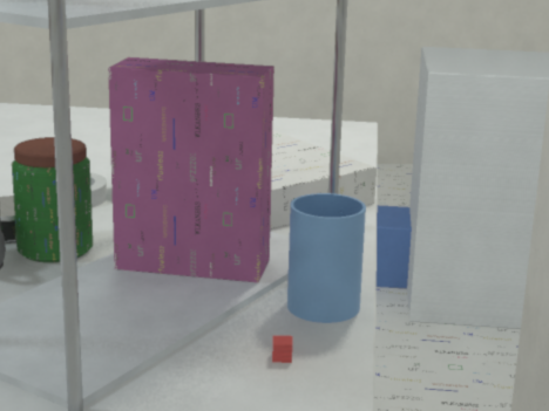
[request] How far away from the viewer does the jar at (x=43, y=199) sit, in cm? Number only.
[reply] 102.9
[request] How far away from the viewer does the spot at pixel (x=106, y=218) sit, in cm? Number only.
[reply] 120.4
[request] How far away from the viewer does the mug at (x=325, y=257) sit, in cm? Number only.
[reply] 90.8
[request] How far away from the viewer does the spot at pixel (x=353, y=183) sit, in cm? Number only.
[reply] 124.9
[request] How far away from the viewer does the spot at pixel (x=235, y=280) sit, in cm? Number only.
[reply] 100.5
